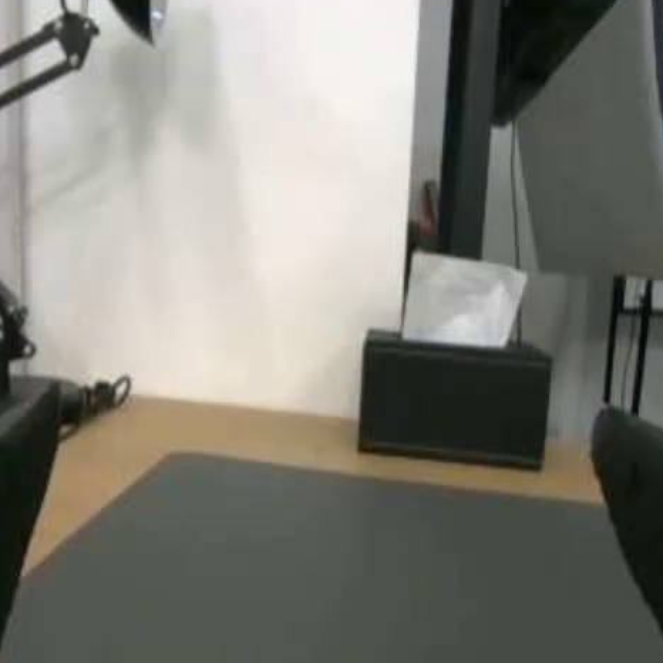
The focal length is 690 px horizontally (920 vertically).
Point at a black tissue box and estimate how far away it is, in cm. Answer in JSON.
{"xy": [440, 401], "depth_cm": 72.6}
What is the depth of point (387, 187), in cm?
85.7
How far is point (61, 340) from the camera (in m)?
0.956
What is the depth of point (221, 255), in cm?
90.3
